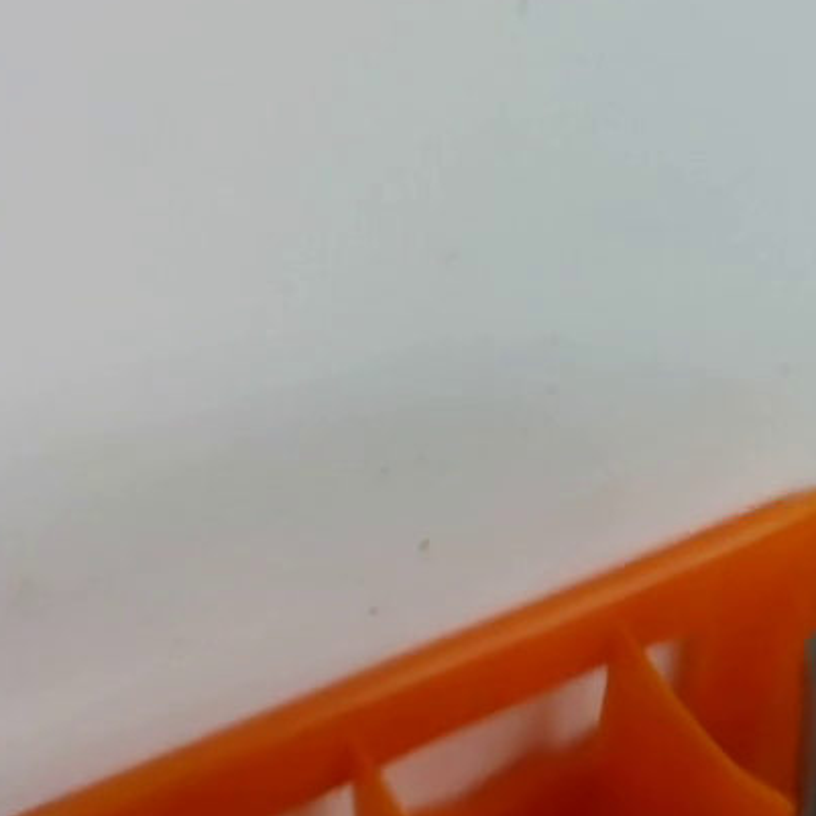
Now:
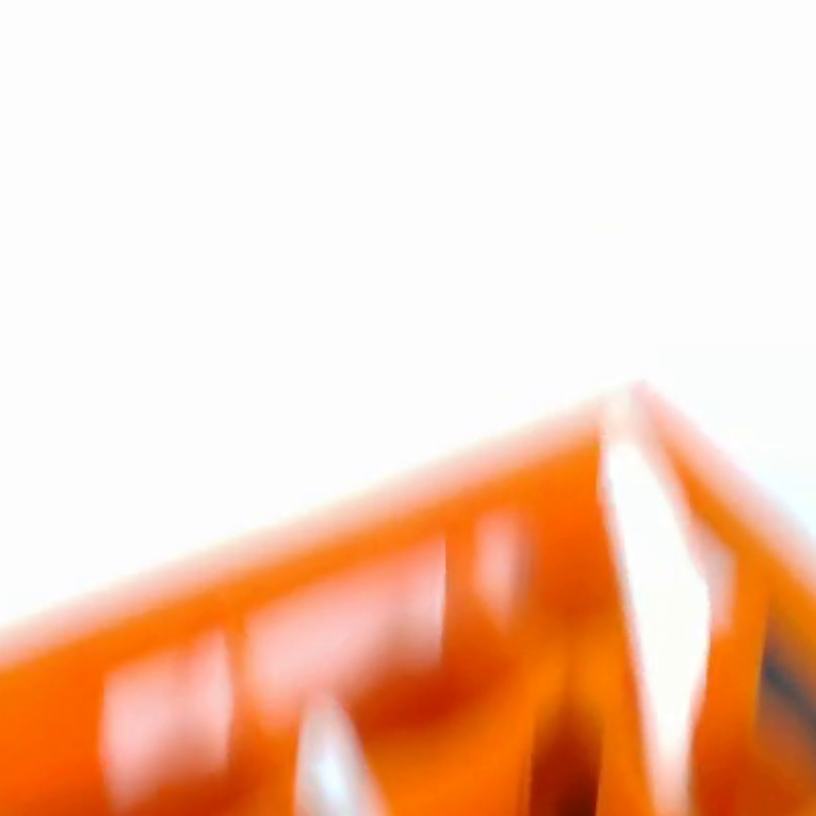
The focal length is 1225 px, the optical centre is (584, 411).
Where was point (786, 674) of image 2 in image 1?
out of view
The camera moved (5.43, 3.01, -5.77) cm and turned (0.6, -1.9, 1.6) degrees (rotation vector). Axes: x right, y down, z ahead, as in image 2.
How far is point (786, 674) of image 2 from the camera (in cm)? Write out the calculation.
Match in image 1: out of view, so can't triangulate
Depth ≈ 52.4 cm
